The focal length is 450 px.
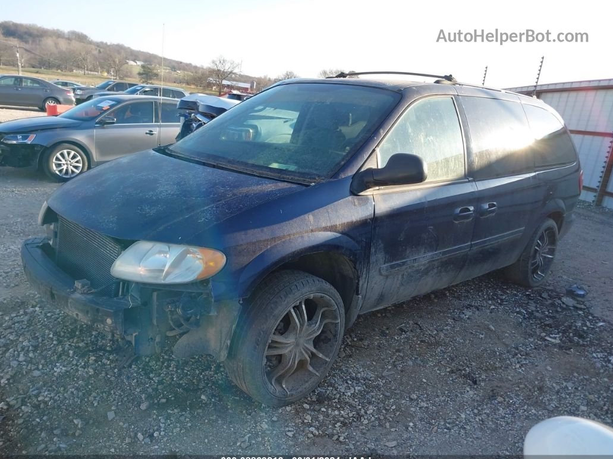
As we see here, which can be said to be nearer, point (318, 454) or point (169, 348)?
point (318, 454)

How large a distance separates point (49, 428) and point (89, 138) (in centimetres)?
634

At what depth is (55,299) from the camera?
244cm

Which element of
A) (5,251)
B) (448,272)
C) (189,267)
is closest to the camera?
(189,267)

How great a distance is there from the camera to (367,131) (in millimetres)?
2925

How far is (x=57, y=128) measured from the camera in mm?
7403

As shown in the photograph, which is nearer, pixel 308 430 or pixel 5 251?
pixel 308 430

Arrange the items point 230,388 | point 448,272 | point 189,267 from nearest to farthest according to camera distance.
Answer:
point 189,267, point 230,388, point 448,272

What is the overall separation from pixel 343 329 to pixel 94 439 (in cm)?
150

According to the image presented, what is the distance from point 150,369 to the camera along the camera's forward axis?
2823 millimetres

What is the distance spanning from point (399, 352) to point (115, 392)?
1952mm

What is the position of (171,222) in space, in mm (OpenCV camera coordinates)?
(-687, -38, 2285)

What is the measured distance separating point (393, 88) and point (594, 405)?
2.54 metres

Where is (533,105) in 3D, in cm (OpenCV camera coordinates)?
(223, -122, 441)

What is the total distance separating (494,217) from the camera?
369cm

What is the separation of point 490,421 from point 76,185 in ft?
9.76

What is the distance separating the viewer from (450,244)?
3.35 meters

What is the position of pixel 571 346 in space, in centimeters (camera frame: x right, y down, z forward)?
(220, 97, 372)

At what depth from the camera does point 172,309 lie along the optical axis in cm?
220

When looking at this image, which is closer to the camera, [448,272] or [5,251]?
[448,272]

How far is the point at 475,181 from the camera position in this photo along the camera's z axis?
3491 mm

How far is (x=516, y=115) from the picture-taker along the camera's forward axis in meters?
4.11

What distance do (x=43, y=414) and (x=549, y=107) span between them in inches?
203
